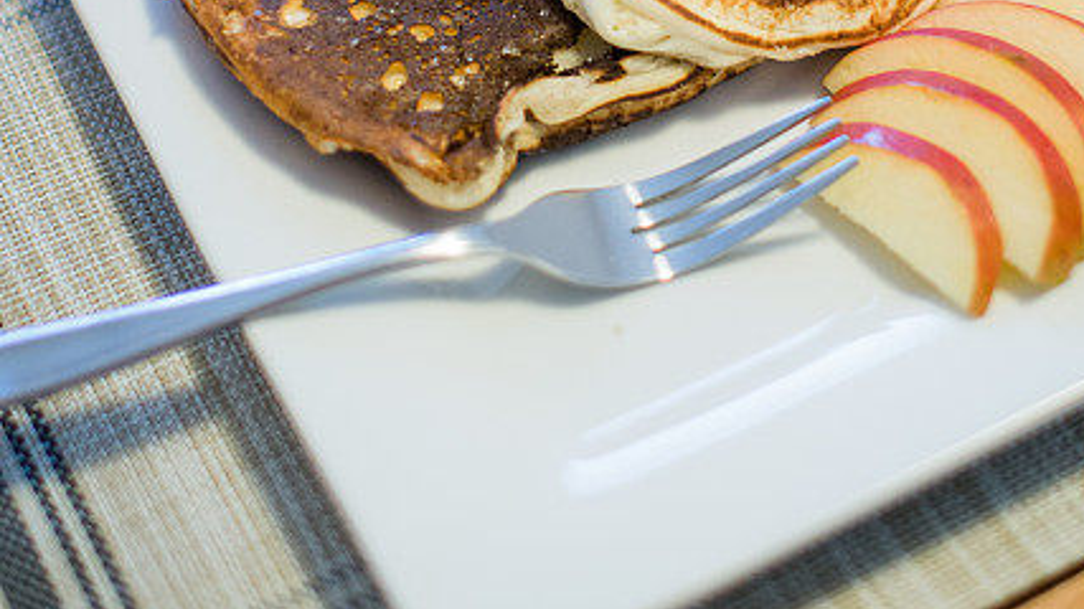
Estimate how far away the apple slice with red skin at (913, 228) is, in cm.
62.5
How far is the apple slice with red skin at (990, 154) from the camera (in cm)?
62.5
